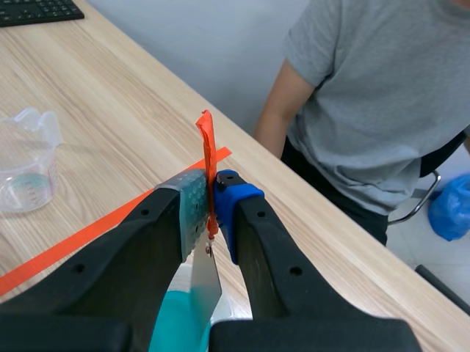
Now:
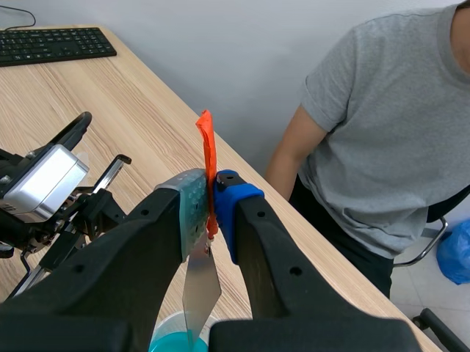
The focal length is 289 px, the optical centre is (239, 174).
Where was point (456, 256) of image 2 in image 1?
[447, 213]
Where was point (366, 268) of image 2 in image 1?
[362, 225]
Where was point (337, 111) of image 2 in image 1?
[324, 62]
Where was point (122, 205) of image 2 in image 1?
[101, 170]
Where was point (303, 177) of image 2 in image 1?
[293, 138]
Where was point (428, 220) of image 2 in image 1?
[421, 174]
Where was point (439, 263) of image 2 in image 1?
[430, 222]
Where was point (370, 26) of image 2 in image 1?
out of view
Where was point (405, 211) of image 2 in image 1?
[398, 165]
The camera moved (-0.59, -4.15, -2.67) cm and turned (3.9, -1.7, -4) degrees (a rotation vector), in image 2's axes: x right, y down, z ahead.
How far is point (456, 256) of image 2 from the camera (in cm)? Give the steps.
Match in image 1: (447, 213)
Lens distortion: small
Without the rotation = (447, 213) rotated by (-3.9, 1.7, 4) degrees = (459, 250)
Parallax in y = 250 − 256 = -6 px, too small to triangulate
Depth ≈ 144.7 cm
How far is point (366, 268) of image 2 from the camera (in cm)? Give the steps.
Match in image 1: (362, 225)
Lens distortion: small
Without the rotation = (362, 225) rotated by (-3.9, 1.7, 4) degrees = (370, 255)
Parallax in y = 255 − 268 = -13 px
Pixels from centre = 255 − 174 = 81 px
Depth = (focal length × move down − pixels from centre × move ahead) ÷ parallax = (289 × (-4.15) − 81 × (-2.67)) ÷ (-13) = (-1199.35 − (-216.27)) ÷ (-13) = -983.08 ÷ (-13) = 75.6 cm
